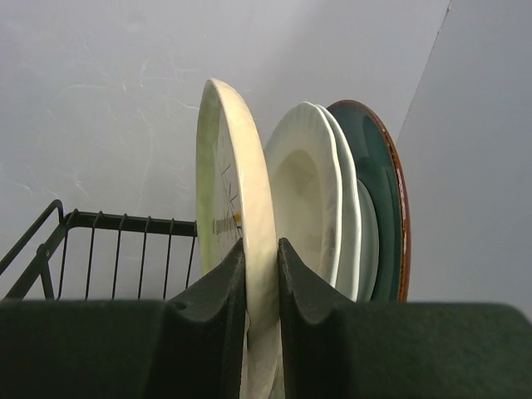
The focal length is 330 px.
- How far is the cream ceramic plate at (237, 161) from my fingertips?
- About 1.6 inches.
